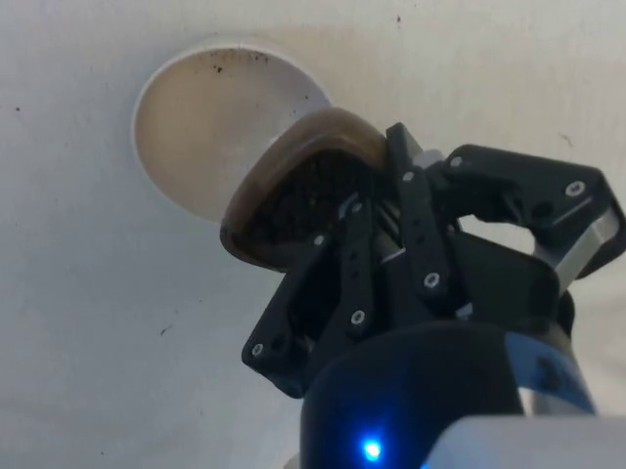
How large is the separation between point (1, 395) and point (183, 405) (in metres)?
0.171

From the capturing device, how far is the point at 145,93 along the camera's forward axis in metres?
0.312

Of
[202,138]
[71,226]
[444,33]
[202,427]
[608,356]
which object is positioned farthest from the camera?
[202,427]

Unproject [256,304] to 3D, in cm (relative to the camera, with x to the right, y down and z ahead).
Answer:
(-4.9, 5.0, 49.8)

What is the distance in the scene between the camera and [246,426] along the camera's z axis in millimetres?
612

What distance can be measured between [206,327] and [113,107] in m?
0.212

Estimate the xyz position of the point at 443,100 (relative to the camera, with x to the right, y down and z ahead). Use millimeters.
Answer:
(82, -93, 382)

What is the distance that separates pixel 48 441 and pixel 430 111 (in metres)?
0.514

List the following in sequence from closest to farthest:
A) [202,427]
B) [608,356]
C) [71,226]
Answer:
[71,226] < [608,356] < [202,427]

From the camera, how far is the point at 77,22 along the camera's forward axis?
34.4cm

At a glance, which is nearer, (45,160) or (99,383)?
(45,160)

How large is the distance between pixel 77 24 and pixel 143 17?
0.038m

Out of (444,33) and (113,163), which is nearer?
(444,33)

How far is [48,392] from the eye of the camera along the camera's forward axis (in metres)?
0.569

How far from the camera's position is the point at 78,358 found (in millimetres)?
538

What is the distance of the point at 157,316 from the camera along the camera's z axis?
19.85 inches

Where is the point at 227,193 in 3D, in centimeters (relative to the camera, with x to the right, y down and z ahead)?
(-5.6, -3.3, 38.1)

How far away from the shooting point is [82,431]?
0.613m

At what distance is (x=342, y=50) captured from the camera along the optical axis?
358 mm

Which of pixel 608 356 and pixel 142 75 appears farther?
pixel 608 356

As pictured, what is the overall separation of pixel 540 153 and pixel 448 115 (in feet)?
0.241

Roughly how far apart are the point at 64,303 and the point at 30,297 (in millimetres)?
26

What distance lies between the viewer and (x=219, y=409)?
59.3cm
